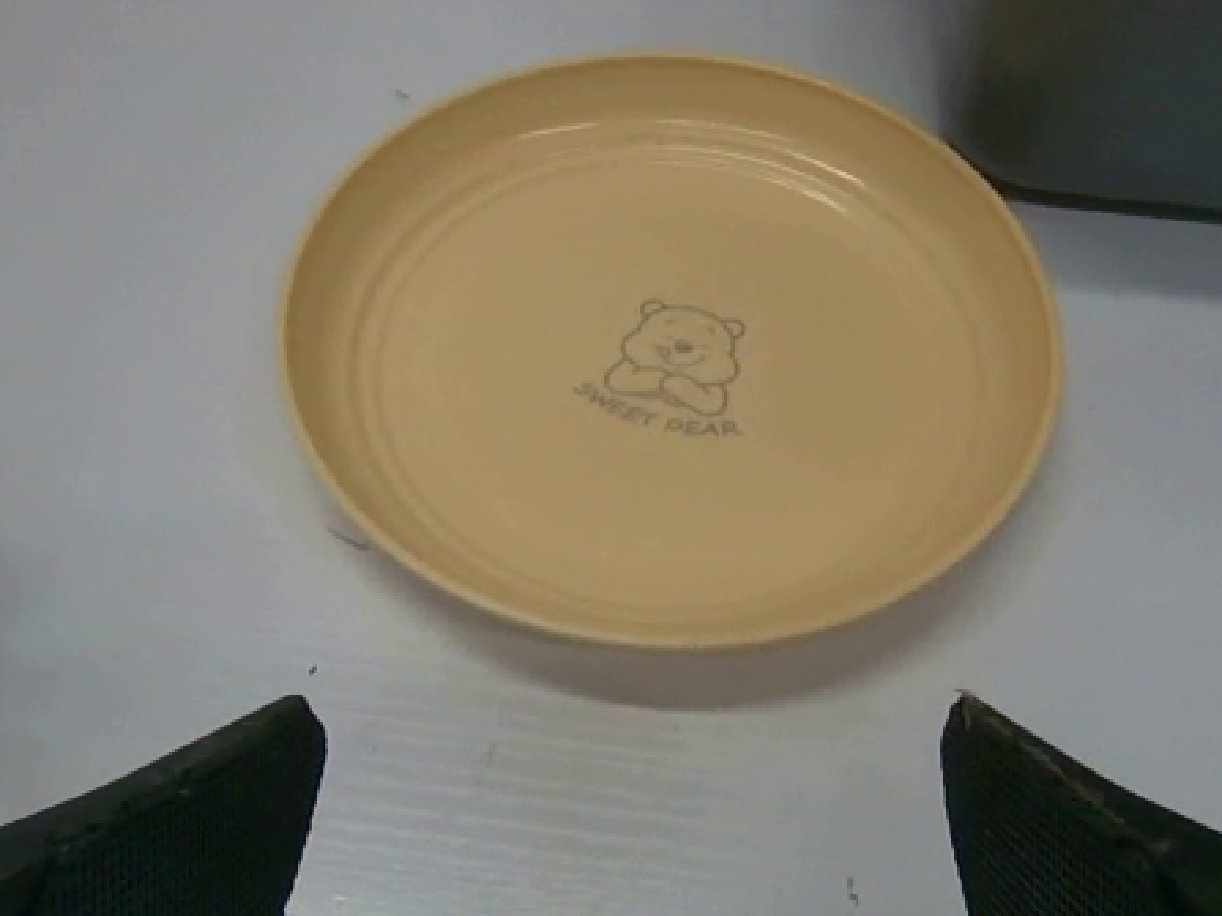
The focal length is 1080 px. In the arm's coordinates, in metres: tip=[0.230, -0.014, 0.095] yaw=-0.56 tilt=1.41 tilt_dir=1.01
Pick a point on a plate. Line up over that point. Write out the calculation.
Plate: at (671, 351)
Where the gripper would land: (615, 886)
Error right in the image ≈ 0.010 m
Error up in the image ≈ 0.144 m
Image right, in the arm's axes = (cos(yaw), sin(yaw)) = (cos(-0.56), sin(-0.56)) = (0.847, -0.531)
Image up, in the arm's axes = (-sin(yaw), cos(yaw)) = (0.531, 0.847)
Move = error right × image right + error up × image up = 0.010 × (0.847, -0.531) + 0.144 × (0.531, 0.847) = (0.085, 0.117) m
Target = tip + move = (0.230, -0.014) + (0.085, 0.117) = (0.315, 0.103) m
Length of the move = √(0.085² + 0.117²) = 0.145 m
Lined up before moving (within 0.02 m)? 0.145 ≥ 0.02, so no
